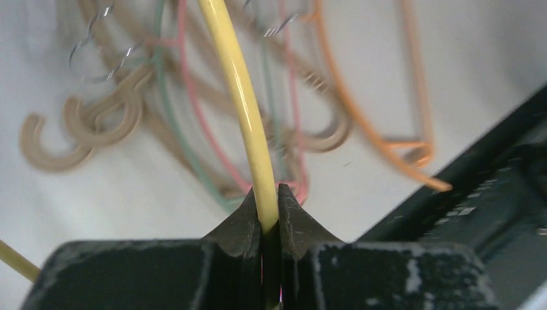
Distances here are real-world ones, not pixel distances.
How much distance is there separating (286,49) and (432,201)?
0.793 feet

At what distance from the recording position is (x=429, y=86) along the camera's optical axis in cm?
32.6

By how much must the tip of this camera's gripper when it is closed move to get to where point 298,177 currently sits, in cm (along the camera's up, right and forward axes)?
(-0.5, 2.7, 14.6)

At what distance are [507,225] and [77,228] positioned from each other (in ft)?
1.521

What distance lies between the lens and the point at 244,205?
108mm

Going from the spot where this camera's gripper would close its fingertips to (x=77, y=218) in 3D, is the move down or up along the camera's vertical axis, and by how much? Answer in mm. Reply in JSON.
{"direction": "down", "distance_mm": 47}

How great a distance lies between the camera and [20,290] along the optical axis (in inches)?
10.82

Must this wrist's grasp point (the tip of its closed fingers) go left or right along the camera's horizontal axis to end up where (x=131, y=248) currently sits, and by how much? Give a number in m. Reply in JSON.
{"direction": "left", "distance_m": 0.016}

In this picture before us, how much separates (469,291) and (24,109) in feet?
1.325

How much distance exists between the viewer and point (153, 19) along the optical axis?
1.040 ft

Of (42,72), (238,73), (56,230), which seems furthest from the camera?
(42,72)

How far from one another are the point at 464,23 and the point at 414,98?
12.1 centimetres

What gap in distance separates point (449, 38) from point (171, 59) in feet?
1.091

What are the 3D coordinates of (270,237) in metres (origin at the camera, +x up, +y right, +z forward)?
(-0.026, -0.001, 0.090)

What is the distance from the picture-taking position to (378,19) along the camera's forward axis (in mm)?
335

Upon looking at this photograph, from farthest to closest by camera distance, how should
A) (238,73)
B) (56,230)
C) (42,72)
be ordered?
(42,72) → (56,230) → (238,73)

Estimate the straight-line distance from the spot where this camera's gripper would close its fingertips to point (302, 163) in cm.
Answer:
15.6

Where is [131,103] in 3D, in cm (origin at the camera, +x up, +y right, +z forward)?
(5.7, -15.6, 29.9)

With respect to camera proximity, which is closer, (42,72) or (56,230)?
(56,230)

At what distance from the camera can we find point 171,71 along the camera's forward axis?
11.95 inches

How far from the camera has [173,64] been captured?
0.304m

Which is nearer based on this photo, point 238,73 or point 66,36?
point 238,73

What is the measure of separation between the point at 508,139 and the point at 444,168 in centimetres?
9.6

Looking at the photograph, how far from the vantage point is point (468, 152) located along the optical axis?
0.324 metres

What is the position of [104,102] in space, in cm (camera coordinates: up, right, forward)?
(5.9, -18.6, 30.0)

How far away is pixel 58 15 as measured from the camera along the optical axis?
308 millimetres
